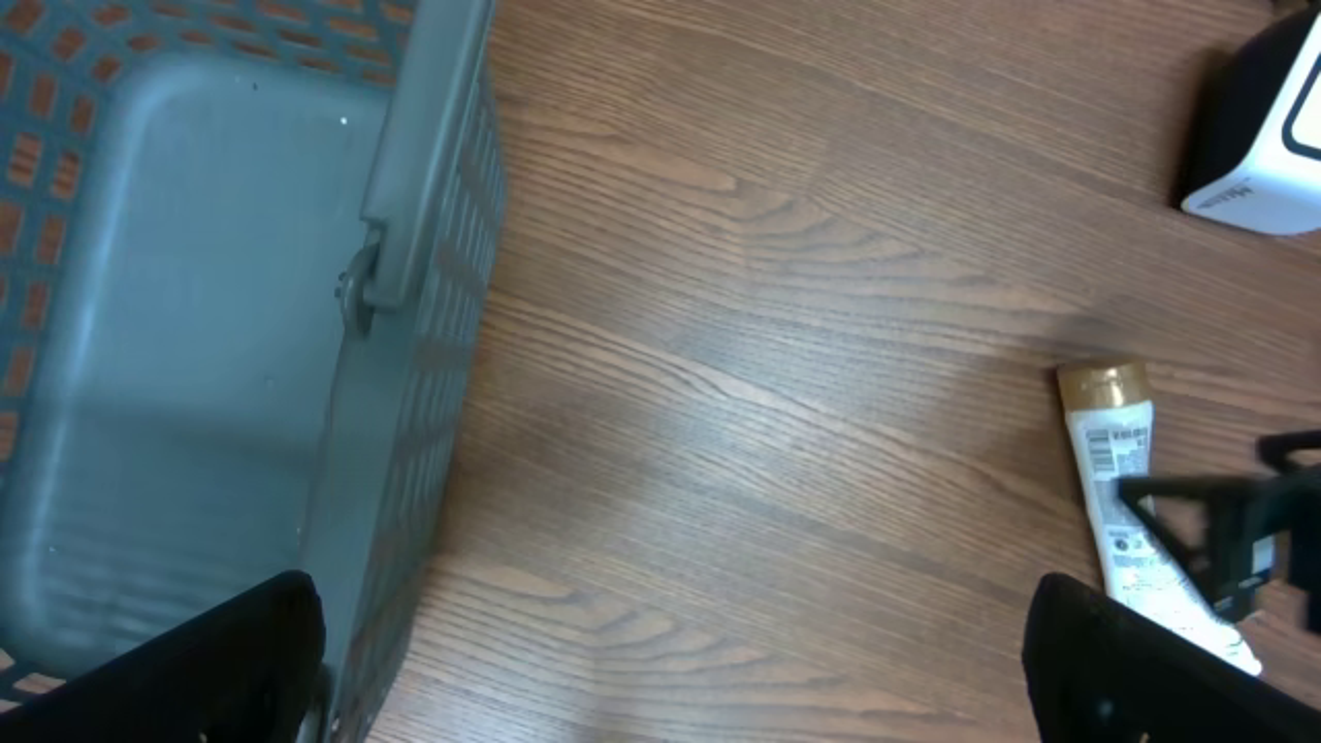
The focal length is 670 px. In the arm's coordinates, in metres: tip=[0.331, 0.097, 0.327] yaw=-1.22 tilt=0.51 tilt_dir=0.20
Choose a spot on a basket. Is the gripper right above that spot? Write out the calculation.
Basket: pixel (254, 176)
Where the gripper would land: (617, 449)
Offset right in the image ≈ -0.223 m
Offset up in the image ≈ 0.165 m
Image right, in the arm's axes = (cos(yaw), sin(yaw)) = (cos(-1.22), sin(-1.22)) = (0.344, -0.939)
Image up, in the arm's axes = (-sin(yaw), cos(yaw)) = (0.939, 0.344)
Move = offset right · image right + offset up · image up = -0.223 · (0.344, -0.939) + 0.165 · (0.939, 0.344) = (0.078, 0.266) m
Target = tip + move = (0.331, 0.097) + (0.078, 0.266) = (0.409, 0.363) m
Length of the move = √(0.078² + 0.266²) = 0.277 m
Lined up (within 0.02 m)? 0.277 ≥ 0.02, so no
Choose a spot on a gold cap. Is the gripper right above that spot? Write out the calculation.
Gold cap: pixel (1103, 382)
Where the gripper would land: (617, 449)
Offset right in the image ≈ 0.304 m
Offset up in the image ≈ 0.045 m
Image right, in the arm's axes = (cos(yaw), sin(yaw)) = (cos(-1.22), sin(-1.22)) = (0.344, -0.939)
Image up, in the arm's axes = (-sin(yaw), cos(yaw)) = (0.939, 0.344)
Move = offset right · image right + offset up · image up = 0.304 · (0.344, -0.939) + 0.045 · (0.939, 0.344) = (0.147, -0.270) m
Target = tip + move = (0.331, 0.097) + (0.147, -0.270) = (0.478, -0.173) m
Length of the move = √(0.147² + (-0.270)²) = 0.307 m
Lined up (within 0.02 m)? 0.307 ≥ 0.02, so no
